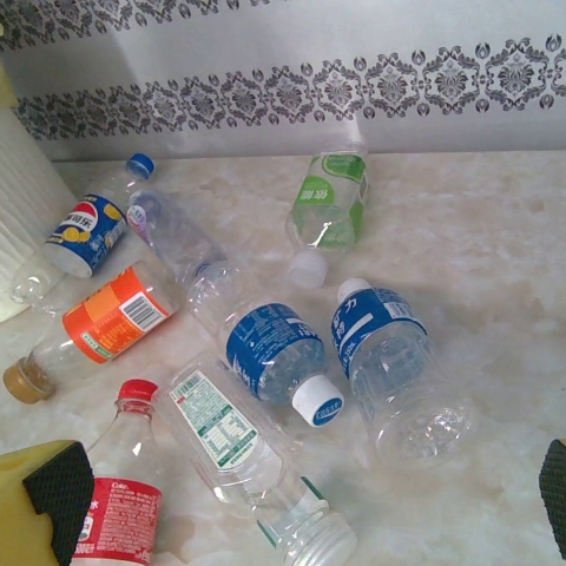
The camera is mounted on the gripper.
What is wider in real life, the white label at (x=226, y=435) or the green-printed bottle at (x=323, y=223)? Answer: the green-printed bottle
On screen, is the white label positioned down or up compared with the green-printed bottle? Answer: down
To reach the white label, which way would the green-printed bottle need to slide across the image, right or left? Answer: left
